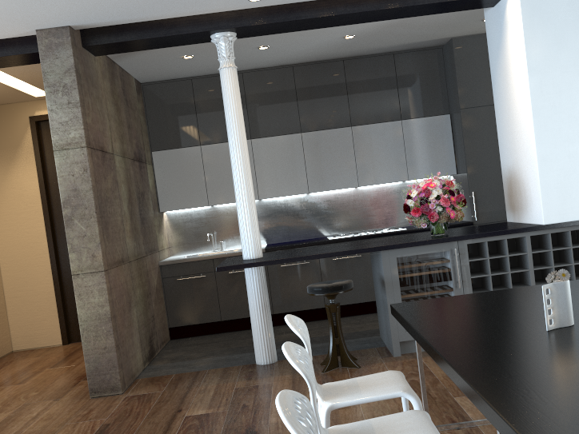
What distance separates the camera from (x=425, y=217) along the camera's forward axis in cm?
629

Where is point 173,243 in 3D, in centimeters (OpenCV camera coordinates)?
(-144, 33, 883)

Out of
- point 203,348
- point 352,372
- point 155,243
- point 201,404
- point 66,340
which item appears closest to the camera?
point 201,404

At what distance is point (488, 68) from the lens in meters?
8.00

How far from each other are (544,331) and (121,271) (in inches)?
169

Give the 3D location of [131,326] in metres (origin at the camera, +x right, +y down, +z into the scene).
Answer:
(-1.42, 0.99, 6.39)

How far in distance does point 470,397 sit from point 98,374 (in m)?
4.21

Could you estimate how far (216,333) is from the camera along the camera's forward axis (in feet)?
26.5

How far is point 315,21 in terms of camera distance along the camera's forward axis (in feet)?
20.2

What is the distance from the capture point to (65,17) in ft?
18.1

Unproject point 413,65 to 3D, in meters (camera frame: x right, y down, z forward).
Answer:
(1.47, -1.79, 8.41)

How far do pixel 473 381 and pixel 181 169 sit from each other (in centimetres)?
655

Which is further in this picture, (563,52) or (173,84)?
(173,84)

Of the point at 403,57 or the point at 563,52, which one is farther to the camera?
the point at 403,57

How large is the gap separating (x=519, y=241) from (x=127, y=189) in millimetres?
3707

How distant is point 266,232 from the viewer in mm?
8821

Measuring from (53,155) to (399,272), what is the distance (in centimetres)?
495

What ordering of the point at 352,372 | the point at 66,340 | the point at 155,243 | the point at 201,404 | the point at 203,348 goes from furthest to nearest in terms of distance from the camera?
the point at 66,340, the point at 155,243, the point at 203,348, the point at 352,372, the point at 201,404

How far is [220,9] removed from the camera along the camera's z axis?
582 cm

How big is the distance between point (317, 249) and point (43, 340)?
426cm

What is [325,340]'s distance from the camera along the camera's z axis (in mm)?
6929

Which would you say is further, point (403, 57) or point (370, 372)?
point (403, 57)

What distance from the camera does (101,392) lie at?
19.0ft
